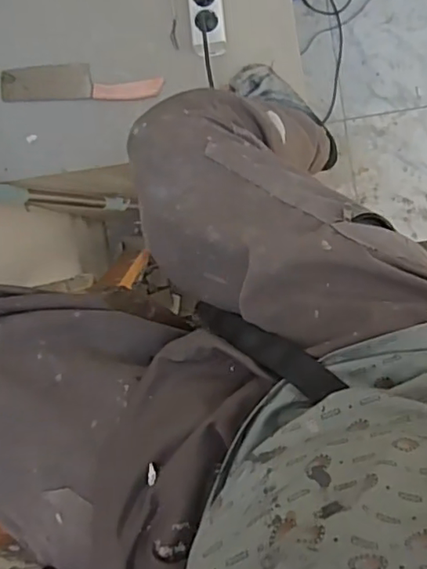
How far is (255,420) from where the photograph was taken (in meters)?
0.42

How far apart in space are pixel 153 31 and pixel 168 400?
73.9 cm

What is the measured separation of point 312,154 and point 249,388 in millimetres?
390

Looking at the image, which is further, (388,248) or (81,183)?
(81,183)

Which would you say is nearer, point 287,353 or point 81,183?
point 287,353

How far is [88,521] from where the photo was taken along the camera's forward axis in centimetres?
44.4

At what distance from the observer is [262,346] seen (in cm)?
46.4

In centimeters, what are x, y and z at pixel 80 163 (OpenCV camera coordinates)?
(-22.6, -21.1, 100.8)

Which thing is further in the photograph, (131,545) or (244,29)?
(244,29)

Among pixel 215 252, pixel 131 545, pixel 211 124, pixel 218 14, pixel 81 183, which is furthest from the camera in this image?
pixel 81 183

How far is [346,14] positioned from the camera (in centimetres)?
167.1

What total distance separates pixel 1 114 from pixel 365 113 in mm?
1092

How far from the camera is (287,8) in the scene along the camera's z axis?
3.063ft

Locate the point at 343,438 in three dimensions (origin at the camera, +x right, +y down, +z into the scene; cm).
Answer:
(7.6, 8.8, 34.2)

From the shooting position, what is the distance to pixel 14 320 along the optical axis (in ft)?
1.62

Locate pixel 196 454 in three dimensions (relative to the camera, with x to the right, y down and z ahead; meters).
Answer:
(-0.011, 0.122, 0.437)

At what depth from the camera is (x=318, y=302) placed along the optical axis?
429mm

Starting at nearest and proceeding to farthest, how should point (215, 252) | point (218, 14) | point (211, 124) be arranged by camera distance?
point (215, 252) → point (211, 124) → point (218, 14)

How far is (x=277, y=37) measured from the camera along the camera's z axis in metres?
0.94

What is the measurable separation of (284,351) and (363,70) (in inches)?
58.06

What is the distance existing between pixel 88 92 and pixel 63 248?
48.2 cm

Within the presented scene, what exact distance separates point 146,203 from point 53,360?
6.42 inches

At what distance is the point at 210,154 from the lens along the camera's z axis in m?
0.51
